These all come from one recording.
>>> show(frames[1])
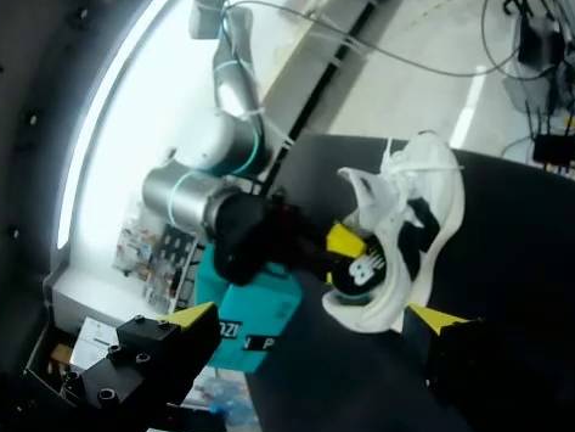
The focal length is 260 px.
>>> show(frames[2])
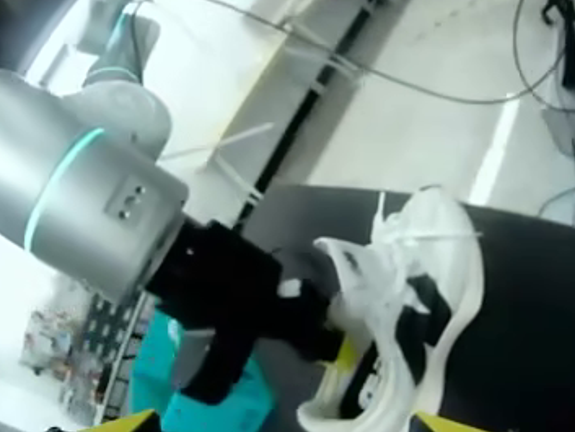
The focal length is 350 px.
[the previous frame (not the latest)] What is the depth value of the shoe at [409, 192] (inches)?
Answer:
~10.4 inches
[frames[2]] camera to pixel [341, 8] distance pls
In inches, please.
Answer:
~134.8 inches
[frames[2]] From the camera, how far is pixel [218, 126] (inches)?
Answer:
~120.1 inches
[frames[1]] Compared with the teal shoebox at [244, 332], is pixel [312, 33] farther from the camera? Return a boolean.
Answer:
True
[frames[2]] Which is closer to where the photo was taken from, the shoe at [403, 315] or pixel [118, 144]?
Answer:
Pixel [118, 144]
